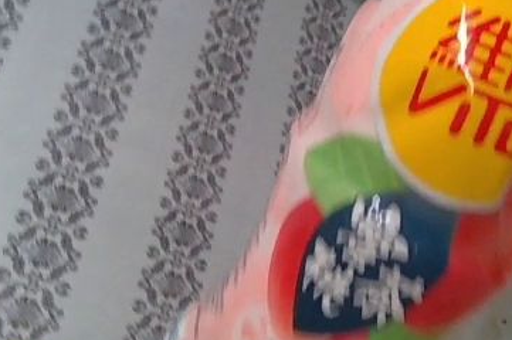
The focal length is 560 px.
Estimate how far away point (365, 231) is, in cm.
11.5
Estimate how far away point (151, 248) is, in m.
0.611
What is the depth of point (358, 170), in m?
0.114
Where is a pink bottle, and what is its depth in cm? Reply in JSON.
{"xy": [464, 119], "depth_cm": 10.4}
